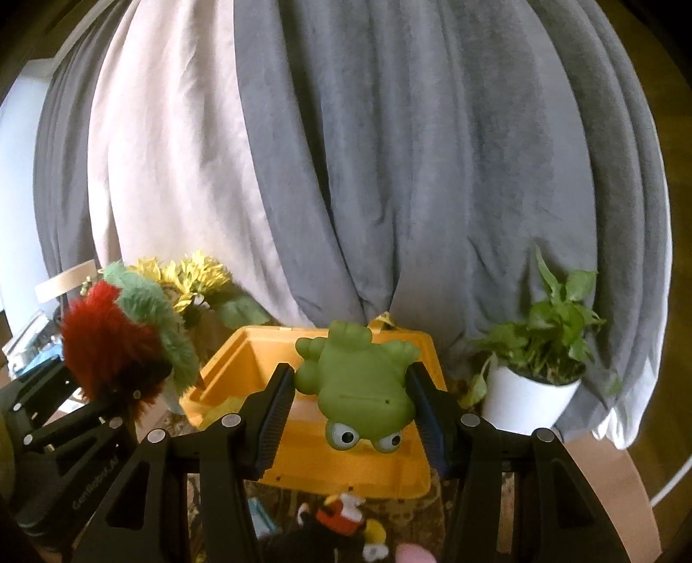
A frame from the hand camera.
Q: What's the as-the-crow-flies distance from the point at [374, 468] to the point at [492, 245]? Measure in m. Leave out the unit.
A: 0.358
Q: Using depth, how far is the point at [457, 372] from the point at [462, 127]? Measure in m. Leave out the unit.
A: 0.417
Q: How much further away from here is the point at [457, 372] than the point at [423, 320]? Measure in m. Leave out the unit.
A: 0.062
Q: Give me the range from the camera to the point at [280, 361]. Measure in m. Leave out the unit.
A: 0.402
Q: Depth check: is the point at [462, 127] in front of the point at [374, 468] from the camera's point of view? Write 1 for yes and 0 for no.
A: 0
Q: If you measured from the camera, would the point at [519, 160] or the point at [492, 245] be closer?
A: point at [519, 160]
Q: how far away is the point at [423, 320] from the point at [280, 361]
Measure in m. Leave out the unit.
A: 0.231
